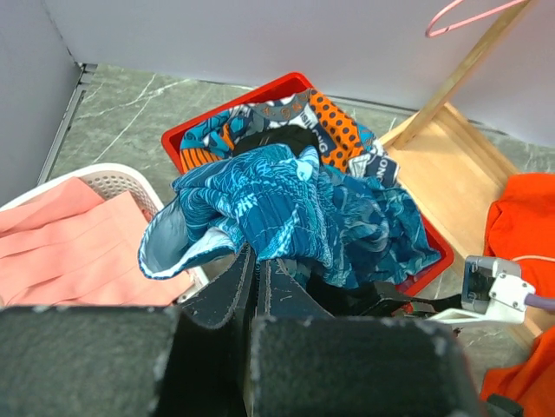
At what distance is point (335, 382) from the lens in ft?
0.10

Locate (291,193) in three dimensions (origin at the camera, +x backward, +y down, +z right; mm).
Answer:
(-156, -8, 7)

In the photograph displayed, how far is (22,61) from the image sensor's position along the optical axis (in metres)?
0.53

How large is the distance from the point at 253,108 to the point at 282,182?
1.575 feet

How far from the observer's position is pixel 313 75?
0.69 meters

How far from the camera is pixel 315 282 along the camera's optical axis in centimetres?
31.6

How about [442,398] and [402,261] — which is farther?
[402,261]

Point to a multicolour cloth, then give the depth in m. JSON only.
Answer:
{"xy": [334, 122], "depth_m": 0.604}

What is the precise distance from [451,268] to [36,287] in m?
0.66

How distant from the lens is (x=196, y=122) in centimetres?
56.1

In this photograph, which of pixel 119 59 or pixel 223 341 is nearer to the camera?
pixel 223 341

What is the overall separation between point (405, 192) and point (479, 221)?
21.2 centimetres

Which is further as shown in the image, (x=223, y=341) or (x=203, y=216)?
(x=203, y=216)

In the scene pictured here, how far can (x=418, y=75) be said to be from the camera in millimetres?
669

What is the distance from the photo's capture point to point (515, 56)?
60.0cm

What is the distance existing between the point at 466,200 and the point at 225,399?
722mm

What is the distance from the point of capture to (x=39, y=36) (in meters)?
0.56

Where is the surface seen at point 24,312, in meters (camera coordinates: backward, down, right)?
(-0.034, 0.010, -0.025)
